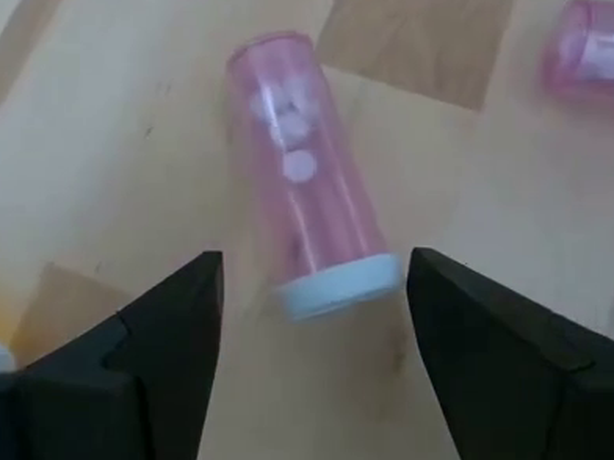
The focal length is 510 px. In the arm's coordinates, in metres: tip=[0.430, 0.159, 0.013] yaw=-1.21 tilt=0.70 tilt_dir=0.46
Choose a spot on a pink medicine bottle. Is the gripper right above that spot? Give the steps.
Pink medicine bottle: at (301, 199)
Where the gripper would land: (321, 274)
Offset right in the image ~ -0.004 m
Offset up in the image ~ 0.020 m
Image right, in the arm's axes = (cos(yaw), sin(yaw)) = (cos(-1.21), sin(-1.21)) = (0.353, -0.936)
Image up, in the arm's axes = (-sin(yaw), cos(yaw)) = (0.936, 0.353)
Move = offset right * image right + offset up * image up = -0.004 * (0.353, -0.936) + 0.020 * (0.936, 0.353) = (0.017, 0.011) m
Target = tip + move = (0.430, 0.159) + (0.017, 0.011) = (0.447, 0.170) m
Distance to move = sqrt(0.017**2 + 0.011**2) = 0.02025 m
Lined up (within 0.02 m)? 0.02025 >= 0.02, so no
